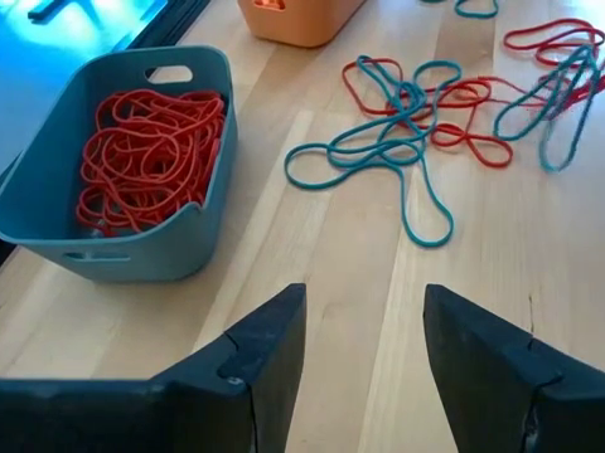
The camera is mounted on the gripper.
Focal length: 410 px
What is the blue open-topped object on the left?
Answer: Basket
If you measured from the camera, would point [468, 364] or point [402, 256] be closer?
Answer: Point [468, 364]
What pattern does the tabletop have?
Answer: It has light wood planks with a visible grain.
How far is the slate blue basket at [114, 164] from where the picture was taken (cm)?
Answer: 26.6 cm
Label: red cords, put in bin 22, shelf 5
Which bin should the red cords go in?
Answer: Bin 22
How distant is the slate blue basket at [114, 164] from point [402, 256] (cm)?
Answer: 18.9 cm
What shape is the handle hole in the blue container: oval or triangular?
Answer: Oval
